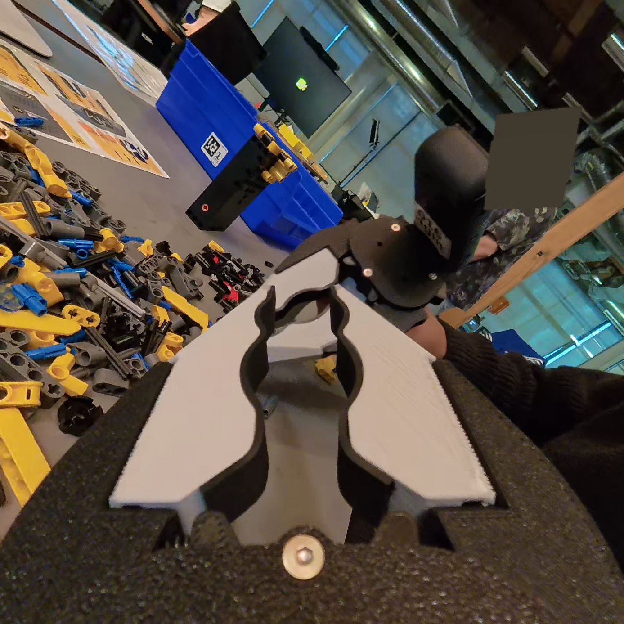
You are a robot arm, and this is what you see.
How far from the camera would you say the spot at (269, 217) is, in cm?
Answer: approximately 50.0 cm
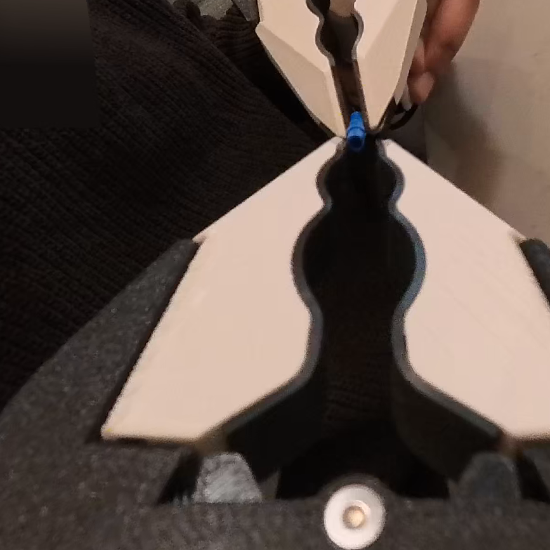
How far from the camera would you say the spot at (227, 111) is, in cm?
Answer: approximately 31.1 cm
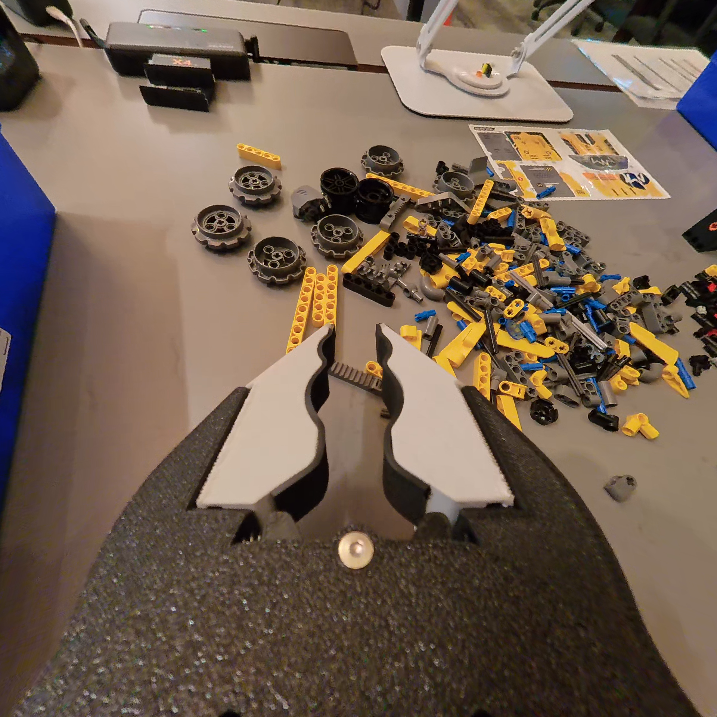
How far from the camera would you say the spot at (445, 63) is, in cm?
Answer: approximately 38.9 cm
